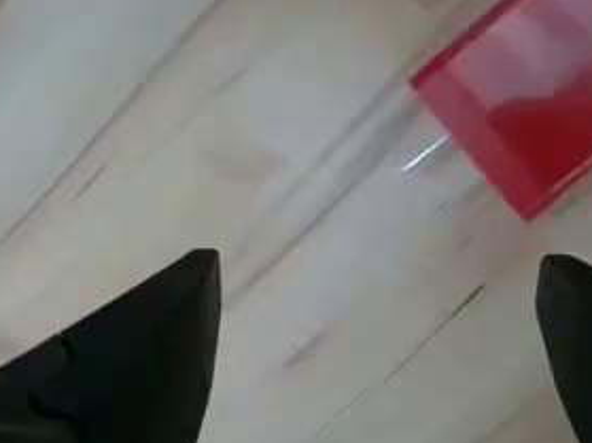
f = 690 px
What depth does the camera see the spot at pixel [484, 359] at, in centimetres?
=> 20cm.
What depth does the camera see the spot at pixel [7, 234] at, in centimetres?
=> 25cm.
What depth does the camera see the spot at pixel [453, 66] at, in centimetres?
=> 17cm.
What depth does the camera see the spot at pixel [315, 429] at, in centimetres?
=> 22cm.
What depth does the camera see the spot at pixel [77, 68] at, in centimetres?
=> 23cm.
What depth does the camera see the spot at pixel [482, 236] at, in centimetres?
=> 20cm.
